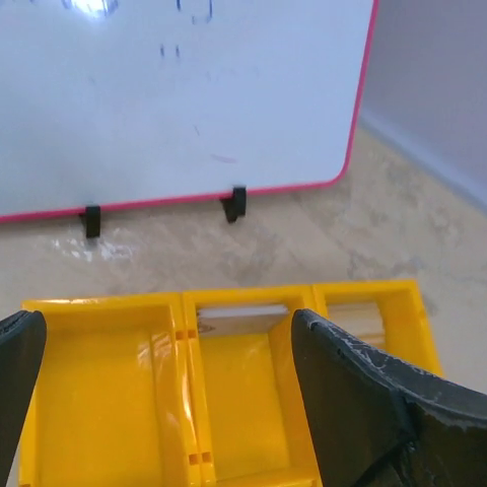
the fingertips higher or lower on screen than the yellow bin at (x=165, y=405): Higher.
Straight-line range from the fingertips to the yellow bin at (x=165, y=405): 9 inches.
